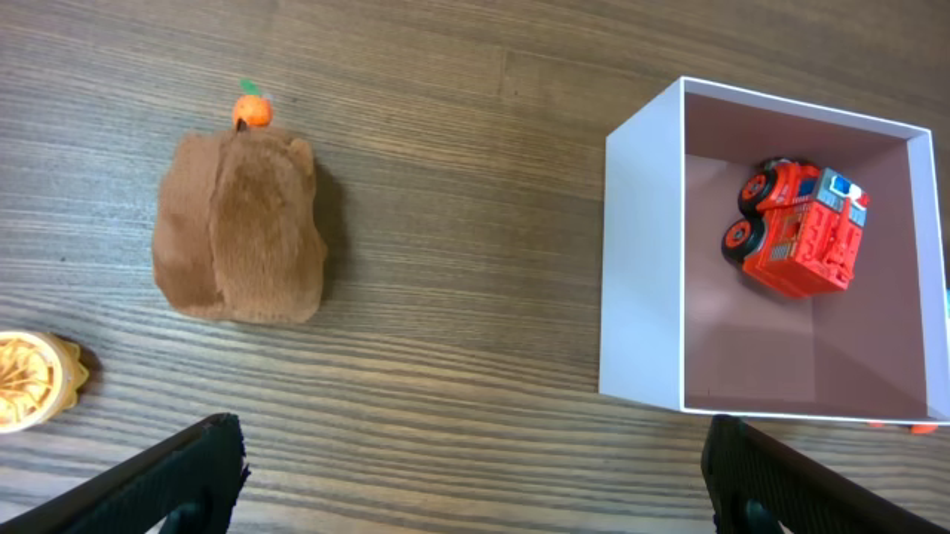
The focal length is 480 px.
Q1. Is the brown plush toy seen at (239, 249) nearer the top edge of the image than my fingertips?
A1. yes

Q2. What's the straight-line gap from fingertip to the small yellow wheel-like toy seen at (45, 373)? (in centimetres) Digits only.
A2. 27.2

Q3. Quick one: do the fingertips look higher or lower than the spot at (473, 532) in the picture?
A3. higher

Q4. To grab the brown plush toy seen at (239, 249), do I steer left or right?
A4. left

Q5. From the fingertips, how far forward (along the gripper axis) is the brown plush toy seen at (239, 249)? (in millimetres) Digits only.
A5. 129

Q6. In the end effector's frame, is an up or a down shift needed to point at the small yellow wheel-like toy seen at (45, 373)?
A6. down

